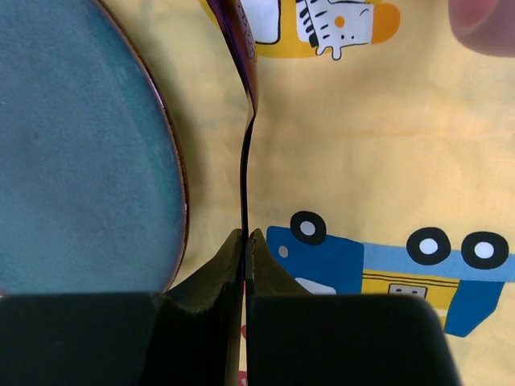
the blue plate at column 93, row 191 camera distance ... 18.0 centimetres
